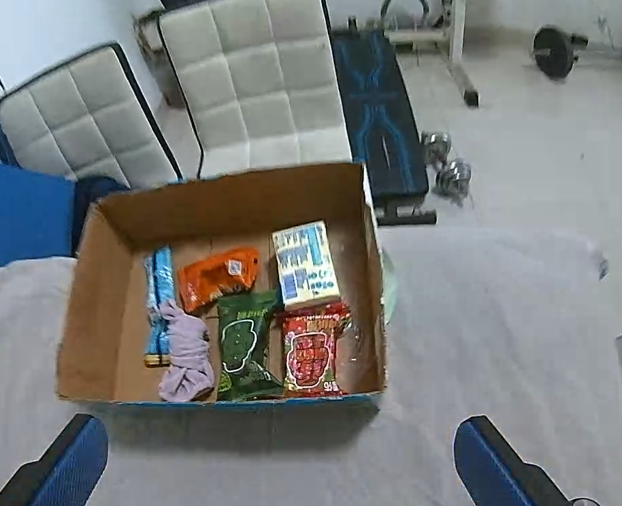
Seen from the camera, the spot at pixel [512, 116] lies at a depth of 159 cm.
Seen from the camera, the spot at pixel [571, 96] lies at a depth of 166 cm.
Seen from the camera, the spot at pixel [158, 327] lies at a depth of 40 cm.
Seen from the camera, the spot at pixel [283, 349] lies at a depth of 37 cm.
Seen from the camera, the spot at pixel [390, 69] lies at a depth of 154 cm.
Seen from the camera, the spot at pixel [107, 314] lies at a depth of 41 cm.
Seen from the camera, the spot at pixel [361, 499] lies at a depth of 30 cm.
Straight-line distance, the spot at pixel [107, 314] to the spot at pixel [283, 349]: 20 cm.
